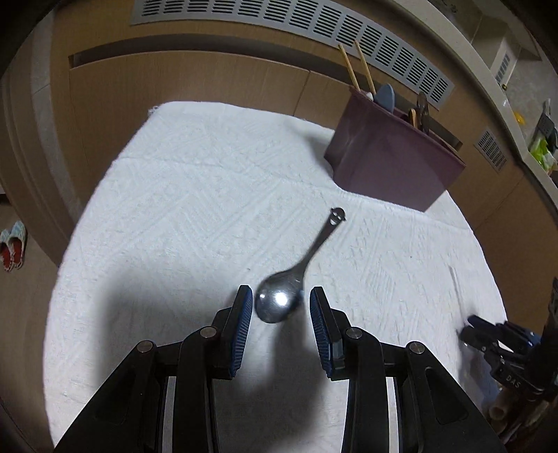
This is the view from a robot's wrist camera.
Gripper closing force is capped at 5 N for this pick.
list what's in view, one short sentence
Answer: A dark spoon on a white surface, a purple holder full of utensils, blue gripper fingers, part of another robot arm and some footwear on the floor.
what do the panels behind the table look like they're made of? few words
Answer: Wood or wood-look laminate
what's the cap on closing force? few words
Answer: 5 N
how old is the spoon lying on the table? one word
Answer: Unknown
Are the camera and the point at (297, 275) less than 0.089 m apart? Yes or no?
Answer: no
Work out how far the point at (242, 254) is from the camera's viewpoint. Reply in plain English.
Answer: 0.148 m.
